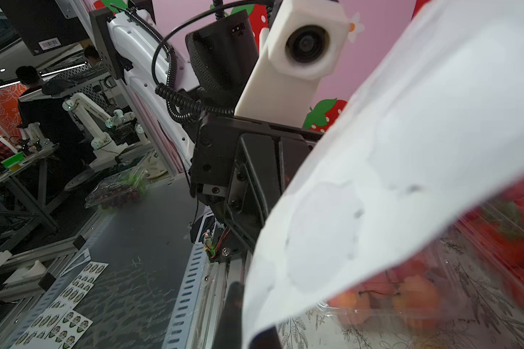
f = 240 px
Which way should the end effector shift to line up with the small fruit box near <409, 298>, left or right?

right

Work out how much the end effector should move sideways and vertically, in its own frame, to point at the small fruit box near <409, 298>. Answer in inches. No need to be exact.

right by 6; down by 5

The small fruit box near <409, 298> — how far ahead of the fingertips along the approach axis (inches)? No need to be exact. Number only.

4

